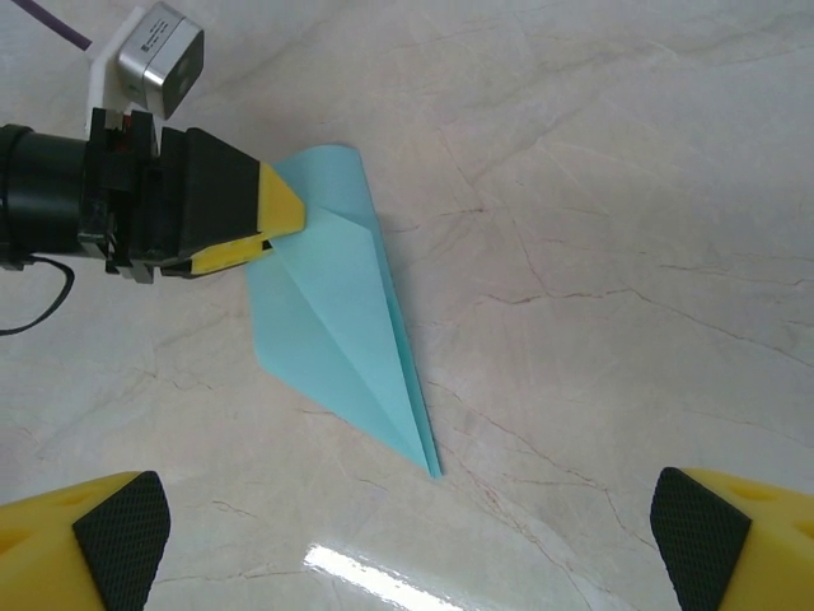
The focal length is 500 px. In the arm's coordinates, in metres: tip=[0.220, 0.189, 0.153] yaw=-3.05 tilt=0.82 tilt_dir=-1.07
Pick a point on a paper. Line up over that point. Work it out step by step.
Paper: at (326, 312)
Where the gripper would land: (536, 466)
Gap right in the picture ≈ -0.107 m
Gap up in the picture ≈ 0.081 m
Picture right, in the arm's axes = (cos(yaw), sin(yaw)) = (cos(-3.05), sin(-3.05)) = (-0.996, -0.091)
Picture up, in the arm's axes = (-sin(yaw), cos(yaw)) = (0.091, -0.996)
Move = gap right · picture right + gap up · picture up = -0.107 · (-0.996, -0.091) + 0.081 · (0.091, -0.996) = (0.114, -0.071) m
Target = tip + move = (0.220, 0.189) + (0.114, -0.071) = (0.334, 0.118) m
Length of the move = √(0.114² + (-0.071)²) = 0.134 m
Lined up before the move (within 0.02 m)? 0.134 ≥ 0.02, so no
